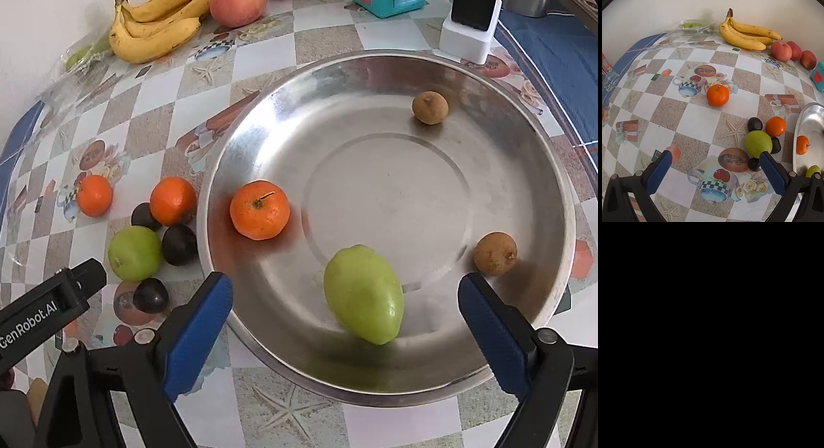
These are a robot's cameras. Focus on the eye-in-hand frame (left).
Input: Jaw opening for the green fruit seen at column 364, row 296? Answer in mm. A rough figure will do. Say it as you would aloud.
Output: Thirty-eight millimetres.
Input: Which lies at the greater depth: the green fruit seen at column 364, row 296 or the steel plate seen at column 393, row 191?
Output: The steel plate.
